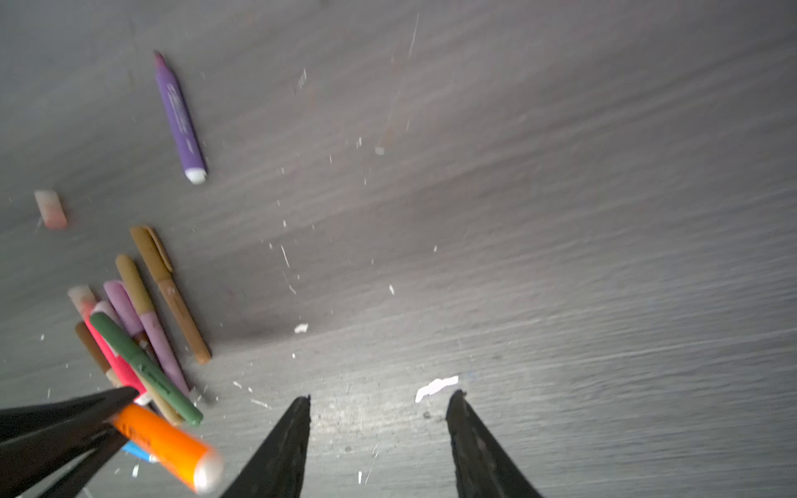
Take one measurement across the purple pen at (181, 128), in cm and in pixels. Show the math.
Physical size ≈ 12.5 cm
Edges: (157, 51), (199, 183)
Size in the image = √((199 - 157)² + (183 - 51)²) = 139 px
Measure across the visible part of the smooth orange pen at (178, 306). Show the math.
Physical size ≈ 13.4 cm
Edges: (139, 226), (206, 362)
Size in the image = √((206 - 139)² + (362 - 226)²) = 152 px
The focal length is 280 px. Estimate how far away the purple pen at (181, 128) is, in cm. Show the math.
Distance = focal length × physical size / size in the image = 280 × 12.5 / 139 = 25.2 cm
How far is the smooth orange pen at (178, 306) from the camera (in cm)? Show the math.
Distance = focal length × physical size / size in the image = 280 × 13.4 / 152 = 24.7 cm
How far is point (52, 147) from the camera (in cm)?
30.6
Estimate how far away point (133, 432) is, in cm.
17.0
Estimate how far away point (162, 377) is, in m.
0.24
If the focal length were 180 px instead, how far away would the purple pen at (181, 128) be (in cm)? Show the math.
Distance = focal length × physical size / size in the image = 180 × 12.5 / 139 = 16.2 cm
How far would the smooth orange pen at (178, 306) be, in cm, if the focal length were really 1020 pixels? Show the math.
Distance = focal length × physical size / size in the image = 1020 × 13.4 / 152 = 89.9 cm
